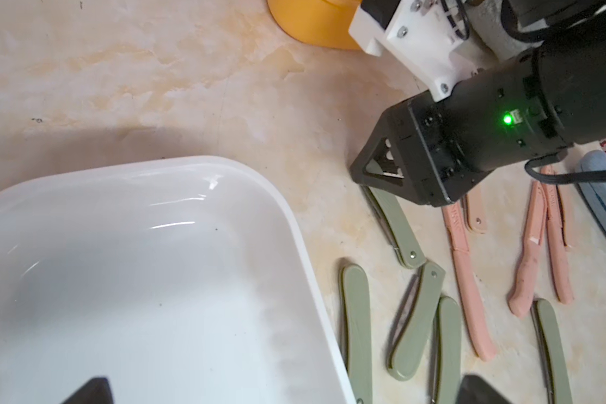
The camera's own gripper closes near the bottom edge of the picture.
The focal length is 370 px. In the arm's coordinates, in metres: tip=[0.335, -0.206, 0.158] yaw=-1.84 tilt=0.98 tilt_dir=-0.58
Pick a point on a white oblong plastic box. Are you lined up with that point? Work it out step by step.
White oblong plastic box: pixel (137, 274)
Spot straight below the gripper: (177, 384)
Gap right in the image ~ -0.031 m
Gap up in the image ~ 0.056 m
Image right, in the arm's axes = (cos(yaw), sin(yaw)) = (cos(-1.84), sin(-1.84)) = (-0.266, -0.964)
Image up, in the arm's axes = (-sin(yaw), cos(yaw)) = (0.964, -0.266)
Move = gap right * image right + gap up * image up = -0.031 * (-0.266, -0.964) + 0.056 * (0.964, -0.266) = (0.062, 0.015) m
New position = tip + move = (0.335, -0.206) + (0.062, 0.015) = (0.397, -0.191) m
Distance to move = sqrt(0.062**2 + 0.015**2) = 0.064 m
Lined up (within 0.02 m)? 0.064 >= 0.02, so no
